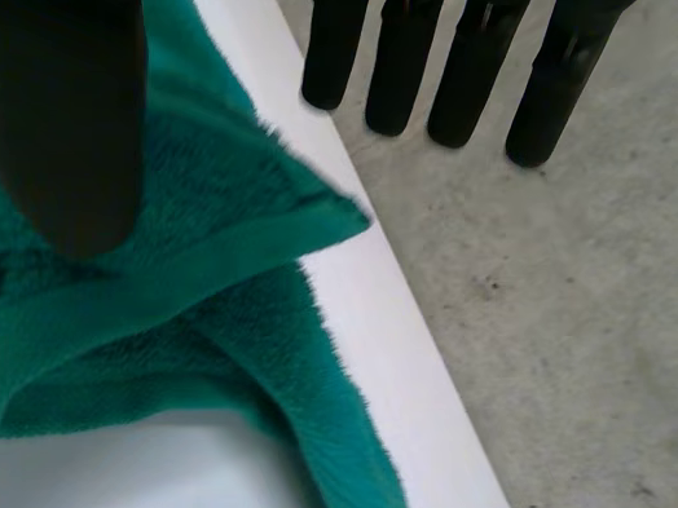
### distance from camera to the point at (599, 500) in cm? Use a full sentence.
From where the picture was taken, the point at (599, 500) is about 43.7 centimeters away.

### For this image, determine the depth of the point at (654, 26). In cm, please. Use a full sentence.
The point at (654, 26) has a depth from the camera of 45.3 centimeters.

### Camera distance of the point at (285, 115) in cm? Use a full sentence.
The point at (285, 115) has a depth from the camera of 49.2 centimeters.

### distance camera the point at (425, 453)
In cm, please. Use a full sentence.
From the look of it, the point at (425, 453) is 38.3 centimeters from the camera.

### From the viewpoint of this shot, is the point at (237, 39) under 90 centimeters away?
Yes.

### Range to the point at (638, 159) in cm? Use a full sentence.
The camera's distance to the point at (638, 159) comes out to 44.9 centimeters.

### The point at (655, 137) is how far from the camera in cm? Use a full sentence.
From where the picture was taken, the point at (655, 137) is about 44.4 centimeters away.

